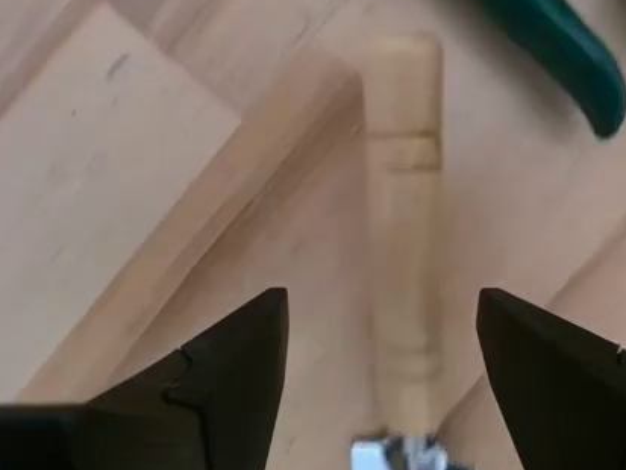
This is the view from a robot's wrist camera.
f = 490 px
### From where this photo was taken, how far away is the wooden handle at [403, 65]?
A. 17 cm
B. 28 cm
C. 10 cm
D. 47 cm
C

